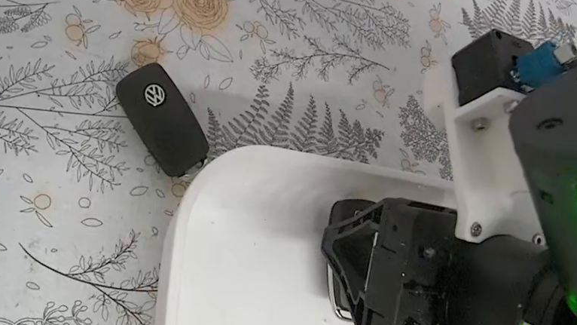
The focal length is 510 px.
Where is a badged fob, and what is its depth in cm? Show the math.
Position in the image: (155, 107)
Endpoints: (139, 134), (187, 104)
Size in the image = √((187 - 139)² + (134 - 104)²) = 57 px
Physical size ≈ 3.4 cm
Depth = focal length · physical size / size in the image = 510 · 3.4 / 57 = 30.4 cm
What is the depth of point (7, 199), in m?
0.275
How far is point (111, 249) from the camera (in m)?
0.290
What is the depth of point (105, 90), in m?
0.311
